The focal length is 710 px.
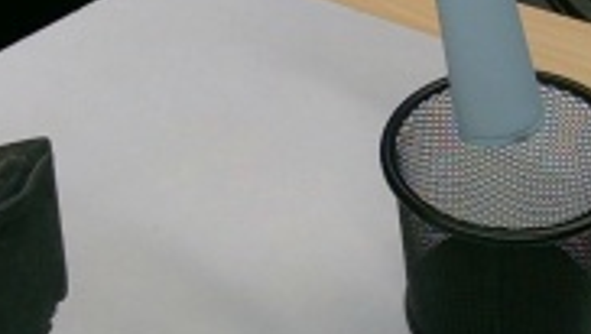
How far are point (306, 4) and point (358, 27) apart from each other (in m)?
0.055

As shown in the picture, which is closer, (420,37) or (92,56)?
(420,37)

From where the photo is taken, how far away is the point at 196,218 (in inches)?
15.13

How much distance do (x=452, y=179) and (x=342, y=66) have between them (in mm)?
194

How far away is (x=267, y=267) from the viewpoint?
352 millimetres

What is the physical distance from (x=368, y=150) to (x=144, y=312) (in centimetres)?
15.1

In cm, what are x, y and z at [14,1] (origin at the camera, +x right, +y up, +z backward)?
(-37.5, 22.3, -94.8)

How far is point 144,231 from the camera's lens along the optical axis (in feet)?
1.257

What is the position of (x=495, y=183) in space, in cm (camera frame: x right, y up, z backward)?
(8.7, -0.7, -30.2)

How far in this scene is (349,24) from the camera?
509mm

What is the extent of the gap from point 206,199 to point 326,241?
77 millimetres

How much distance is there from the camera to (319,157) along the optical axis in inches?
15.99

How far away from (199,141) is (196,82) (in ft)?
0.205

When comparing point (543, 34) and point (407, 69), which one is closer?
point (407, 69)

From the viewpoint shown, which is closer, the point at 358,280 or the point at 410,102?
the point at 410,102

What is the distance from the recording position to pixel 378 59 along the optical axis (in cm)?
46.9

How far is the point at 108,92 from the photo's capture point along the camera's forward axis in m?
0.485

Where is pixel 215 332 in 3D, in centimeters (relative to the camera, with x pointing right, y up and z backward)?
(-3.6, -7.5, -32.9)

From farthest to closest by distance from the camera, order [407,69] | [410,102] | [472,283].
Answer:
[407,69] → [410,102] → [472,283]

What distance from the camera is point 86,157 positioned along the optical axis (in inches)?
17.19

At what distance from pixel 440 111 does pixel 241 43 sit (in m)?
0.257

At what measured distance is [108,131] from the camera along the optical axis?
45.2cm

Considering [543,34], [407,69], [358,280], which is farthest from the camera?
[543,34]
